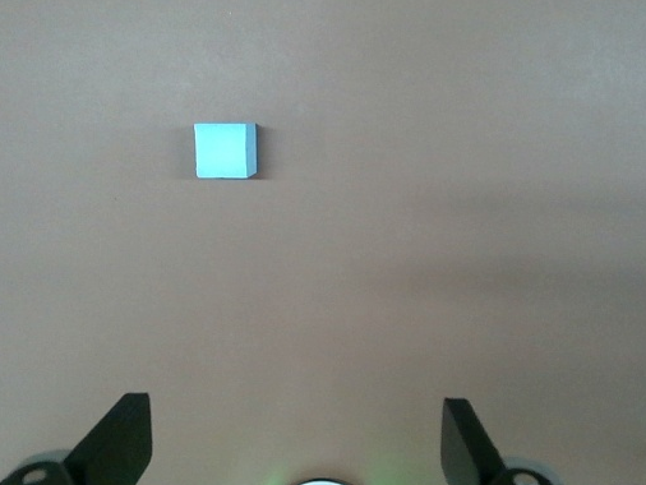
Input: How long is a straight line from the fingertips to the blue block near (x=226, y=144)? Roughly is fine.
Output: Estimated at 43 cm.
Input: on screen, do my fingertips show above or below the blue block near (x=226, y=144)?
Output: In the photo, the fingertips are below the blue block near (x=226, y=144).
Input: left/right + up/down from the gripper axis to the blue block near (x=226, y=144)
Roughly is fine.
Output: It's 10 cm to the left and 13 cm up.
